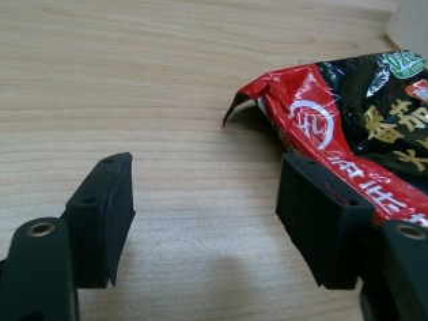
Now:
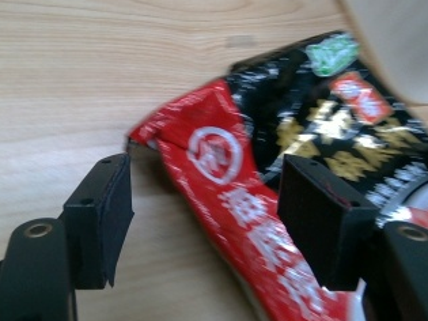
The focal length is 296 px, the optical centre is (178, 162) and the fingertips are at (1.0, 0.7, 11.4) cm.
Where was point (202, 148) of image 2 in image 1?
[300, 115]
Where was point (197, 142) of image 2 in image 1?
[296, 109]
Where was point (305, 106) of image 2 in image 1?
[387, 101]
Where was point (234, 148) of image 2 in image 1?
[328, 122]
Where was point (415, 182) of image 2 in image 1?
out of view
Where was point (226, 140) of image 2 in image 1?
[320, 114]
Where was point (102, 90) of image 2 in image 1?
[198, 82]
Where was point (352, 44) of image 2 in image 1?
[418, 59]
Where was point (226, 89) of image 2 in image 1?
[317, 72]
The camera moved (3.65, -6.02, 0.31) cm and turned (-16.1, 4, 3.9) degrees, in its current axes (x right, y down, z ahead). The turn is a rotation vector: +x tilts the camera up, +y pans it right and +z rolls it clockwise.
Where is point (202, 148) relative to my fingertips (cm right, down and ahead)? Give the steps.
In image 1: (300, 115)
Lens distortion: small
With the camera's turn undone = (300, 115) rotated by (16.1, -4, -3.9) degrees = (280, 17)
Shift in y = 17 - 148 = -131 px
Pixels from centre = 17 - 162 = -145 px
Depth = (focal length × move down - pixels from centre × move ahead) / shift = (296 × (-6.02) - (-145) × 0.31) / (-131) = (-1781.92 - (-44.95)) / (-131) = -1736.97 / (-131) = 13.3 cm
Right of the camera = (x - centre x) × depth / focal length = (202 - 178) × 13.3 / 296 = 1.1 cm
Down from the camera = (y - centre y) × depth / focal length = (148 - 162) × 13.3 / 296 = -0.6 cm
From the fingertips = (right, down, depth) - fingertips = (1.1, -0.6, 13.3) - (1.0, 0.7, 11.4) = (0.1, -1.3, 1.9) cm
If I closed now, would that point be between the fingertips? no
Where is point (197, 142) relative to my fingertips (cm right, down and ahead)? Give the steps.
In image 1: (296, 109)
Lens distortion: small
With the camera's turn undone = (296, 109) rotated by (16.1, -4, -3.9) degrees = (276, 11)
Shift in y = 11 - 142 = -131 px
Pixels from centre = 11 - 162 = -151 px
Depth = (focal length × move down - pixels from centre × move ahead) / shift = (296 × (-6.02) - (-151) × 0.31) / (-131) = (-1781.92 - (-46.81)) / (-131) = -1735.11 / (-131) = 13.2 cm
Right of the camera = (x - centre x) × depth / focal length = (197 - 178) × 13.2 / 296 = 0.8 cm
Down from the camera = (y - centre y) × depth / focal length = (142 - 162) × 13.2 / 296 = -0.9 cm
From the fingertips = (right, down, depth) - fingertips = (0.8, -0.9, 13.2) - (1.0, 0.7, 11.4) = (-0.2, -1.6, 1.8) cm
If I closed now, would that point be between the fingertips? no
